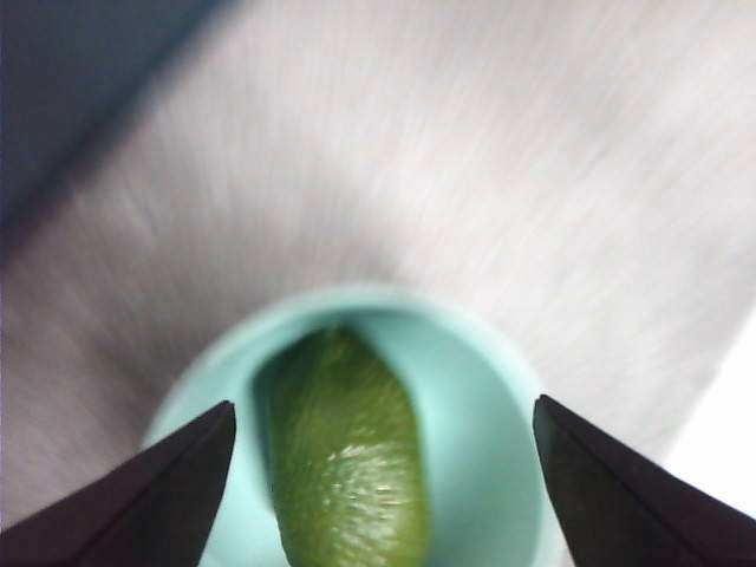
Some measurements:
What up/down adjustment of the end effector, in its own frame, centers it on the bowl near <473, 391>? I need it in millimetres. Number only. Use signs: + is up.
-26
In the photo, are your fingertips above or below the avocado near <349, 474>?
above
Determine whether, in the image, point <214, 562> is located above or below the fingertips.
below
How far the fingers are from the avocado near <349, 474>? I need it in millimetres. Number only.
45
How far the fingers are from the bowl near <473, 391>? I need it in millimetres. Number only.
64
